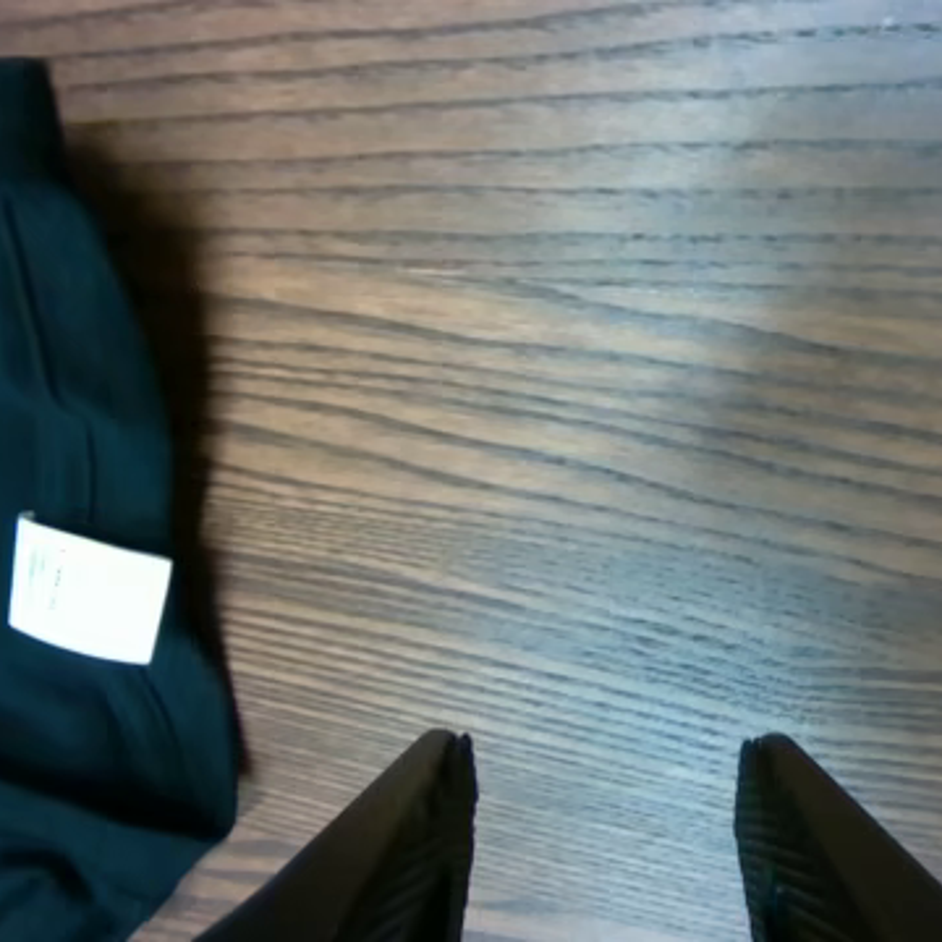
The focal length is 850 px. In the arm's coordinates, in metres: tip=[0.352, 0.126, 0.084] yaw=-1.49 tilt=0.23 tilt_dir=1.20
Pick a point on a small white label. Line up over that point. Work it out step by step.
Small white label: pixel (90, 587)
Spot straight below the gripper: (693, 496)
Offset right in the image ≈ -0.151 m
Offset up in the image ≈ -0.034 m
Image right, in the arm's axes = (cos(yaw), sin(yaw)) = (cos(-1.49), sin(-1.49)) = (0.081, -0.997)
Image up, in the arm's axes = (-sin(yaw), cos(yaw)) = (0.997, 0.081)
Move = offset right * image right + offset up * image up = -0.151 * (0.081, -0.997) + (-0.034) * (0.997, 0.081) = (-0.046, 0.148) m
Target = tip + move = (0.352, 0.126) + (-0.046, 0.148) = (0.306, 0.274) m
Distance to move = sqrt((-0.046)^2 + 0.148^2) = 0.155 m
Lined up before moving (within 0.02 m)? 0.155 >= 0.02, so no
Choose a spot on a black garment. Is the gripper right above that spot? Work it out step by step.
Black garment: pixel (9, 770)
Spot straight below the gripper: (693, 496)
Offset right in the image ≈ -0.203 m
Offset up in the image ≈ -0.104 m
Image right, in the arm's axes = (cos(yaw), sin(yaw)) = (cos(-1.49), sin(-1.49)) = (0.081, -0.997)
Image up, in the arm's axes = (-sin(yaw), cos(yaw)) = (0.997, 0.081)
Move = offset right * image right + offset up * image up = -0.203 * (0.081, -0.997) + (-0.104) * (0.997, 0.081) = (-0.120, 0.194) m
Target = tip + move = (0.352, 0.126) + (-0.120, 0.194) = (0.232, 0.320) m
Distance to move = sqrt((-0.120)^2 + 0.194^2) = 0.228 m
Lined up (within 0.02 m)? 0.228 >= 0.02, so no
